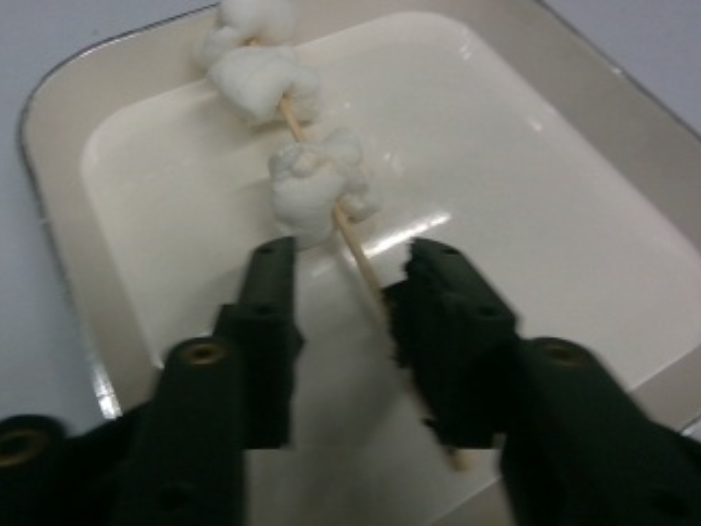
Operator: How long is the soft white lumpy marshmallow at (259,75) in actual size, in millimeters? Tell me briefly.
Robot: At its longest, the soft white lumpy marshmallow at (259,75) measures roughly 28mm.
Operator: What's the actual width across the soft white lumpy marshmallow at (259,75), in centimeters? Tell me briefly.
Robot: The real-world width of the soft white lumpy marshmallow at (259,75) is close to 2cm.
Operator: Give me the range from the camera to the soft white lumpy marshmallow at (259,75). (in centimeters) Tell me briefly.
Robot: The depth of the soft white lumpy marshmallow at (259,75) is 12cm.
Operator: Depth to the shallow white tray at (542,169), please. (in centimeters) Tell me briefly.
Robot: From the viewpoint of this photo, the shallow white tray at (542,169) is 14cm away.
